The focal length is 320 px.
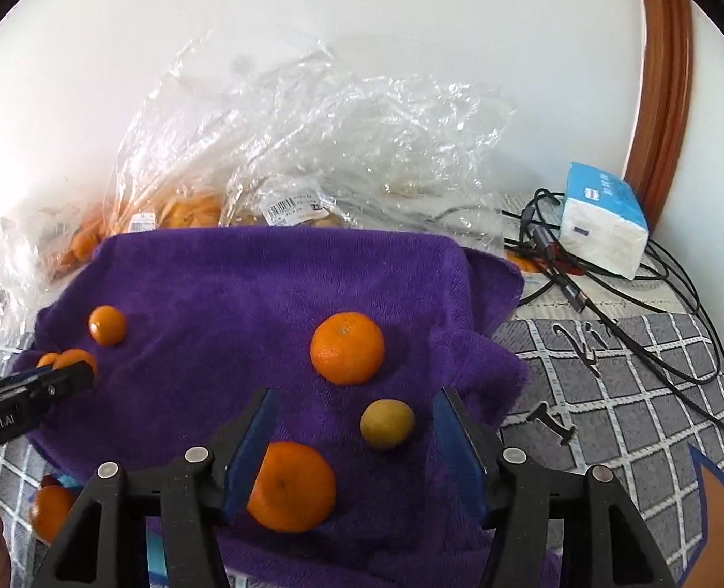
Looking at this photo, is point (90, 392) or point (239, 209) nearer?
point (90, 392)

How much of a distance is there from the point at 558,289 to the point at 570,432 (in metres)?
0.13

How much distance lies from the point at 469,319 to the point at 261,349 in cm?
12.3

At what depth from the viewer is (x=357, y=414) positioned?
0.510ft

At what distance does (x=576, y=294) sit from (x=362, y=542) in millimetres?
221

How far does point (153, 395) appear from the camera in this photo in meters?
0.16

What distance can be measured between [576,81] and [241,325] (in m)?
0.45

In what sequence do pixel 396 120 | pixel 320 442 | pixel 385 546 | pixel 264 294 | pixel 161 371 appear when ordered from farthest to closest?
1. pixel 396 120
2. pixel 264 294
3. pixel 161 371
4. pixel 320 442
5. pixel 385 546

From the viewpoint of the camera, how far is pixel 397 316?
201mm

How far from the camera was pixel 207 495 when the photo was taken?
5.8 centimetres

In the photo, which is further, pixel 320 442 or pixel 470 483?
pixel 320 442

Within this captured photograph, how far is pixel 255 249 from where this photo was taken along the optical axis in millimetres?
234

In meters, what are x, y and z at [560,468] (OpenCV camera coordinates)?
(0.101, 0.085, 0.119)

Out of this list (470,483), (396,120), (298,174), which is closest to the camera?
(470,483)

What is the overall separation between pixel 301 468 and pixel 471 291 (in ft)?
0.49

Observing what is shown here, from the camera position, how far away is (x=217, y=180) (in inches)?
11.94

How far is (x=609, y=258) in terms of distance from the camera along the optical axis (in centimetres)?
22.8

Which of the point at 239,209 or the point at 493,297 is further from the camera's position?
the point at 239,209

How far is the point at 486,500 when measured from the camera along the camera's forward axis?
0.06 meters

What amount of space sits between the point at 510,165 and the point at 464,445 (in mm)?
365

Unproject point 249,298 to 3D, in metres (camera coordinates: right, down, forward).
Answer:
(-0.082, 0.002, 0.222)

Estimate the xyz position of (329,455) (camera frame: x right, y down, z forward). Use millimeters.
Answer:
(-16, 78, 140)

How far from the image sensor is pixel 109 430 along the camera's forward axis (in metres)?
0.14
